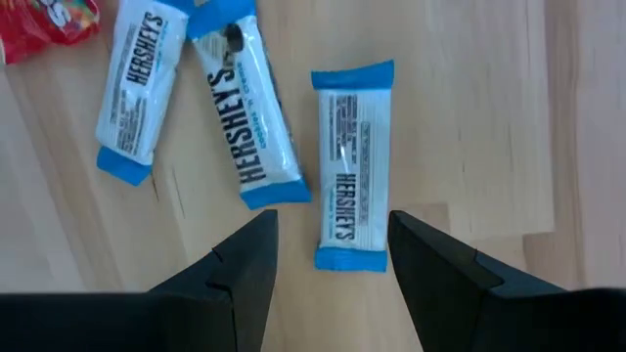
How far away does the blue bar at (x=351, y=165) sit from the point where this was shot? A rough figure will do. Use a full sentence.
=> The blue bar at (x=351, y=165) appears at a camera distance of 14 centimetres.
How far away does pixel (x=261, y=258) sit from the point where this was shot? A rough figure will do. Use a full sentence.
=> Pixel (x=261, y=258) appears at a camera distance of 8 centimetres.
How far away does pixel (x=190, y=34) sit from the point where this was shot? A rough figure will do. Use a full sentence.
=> Pixel (x=190, y=34) appears at a camera distance of 14 centimetres.
